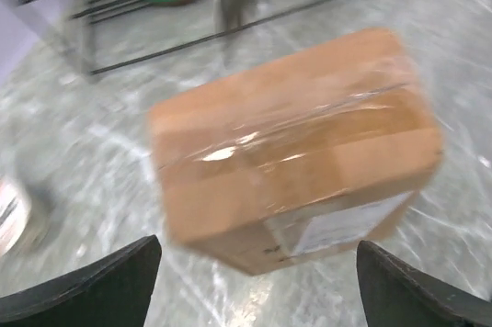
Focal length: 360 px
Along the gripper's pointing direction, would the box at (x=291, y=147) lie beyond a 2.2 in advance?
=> yes
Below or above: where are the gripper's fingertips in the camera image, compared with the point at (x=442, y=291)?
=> above
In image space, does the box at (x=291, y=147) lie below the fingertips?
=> no
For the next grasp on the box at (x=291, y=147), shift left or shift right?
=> right
